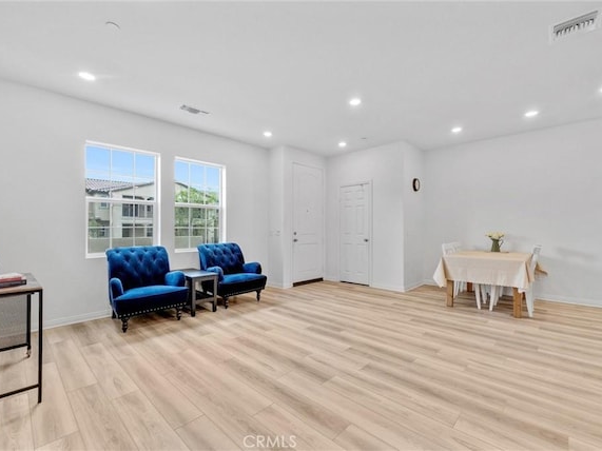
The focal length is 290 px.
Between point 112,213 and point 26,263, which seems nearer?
point 26,263

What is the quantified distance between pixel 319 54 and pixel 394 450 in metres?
3.03

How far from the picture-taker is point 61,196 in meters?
3.56

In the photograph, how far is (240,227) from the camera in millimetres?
5458

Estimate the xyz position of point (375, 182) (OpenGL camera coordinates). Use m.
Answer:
(1.50, 0.86, -5.75)

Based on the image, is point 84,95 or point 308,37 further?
point 84,95

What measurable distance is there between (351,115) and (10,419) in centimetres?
442

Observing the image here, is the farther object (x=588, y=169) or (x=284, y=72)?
(x=588, y=169)

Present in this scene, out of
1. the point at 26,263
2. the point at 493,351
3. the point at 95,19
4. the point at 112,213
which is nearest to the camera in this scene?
the point at 95,19

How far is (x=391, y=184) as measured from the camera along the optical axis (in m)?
5.49

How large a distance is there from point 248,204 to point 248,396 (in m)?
3.97

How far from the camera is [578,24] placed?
88.1 inches

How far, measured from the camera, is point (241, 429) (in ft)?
5.58

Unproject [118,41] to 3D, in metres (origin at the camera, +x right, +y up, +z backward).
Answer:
(-1.58, 1.60, -2.54)

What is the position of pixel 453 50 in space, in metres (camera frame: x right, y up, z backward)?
(1.38, 1.59, -2.58)

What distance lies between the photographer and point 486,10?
211 cm

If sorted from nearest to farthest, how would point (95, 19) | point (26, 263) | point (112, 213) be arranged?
point (95, 19), point (26, 263), point (112, 213)

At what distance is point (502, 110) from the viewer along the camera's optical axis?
390cm

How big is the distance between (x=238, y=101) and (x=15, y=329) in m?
3.29

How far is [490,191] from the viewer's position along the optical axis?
17.0 ft

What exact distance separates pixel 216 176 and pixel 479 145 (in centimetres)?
490

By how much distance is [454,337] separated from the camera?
120 inches

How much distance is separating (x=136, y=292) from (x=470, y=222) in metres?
5.57
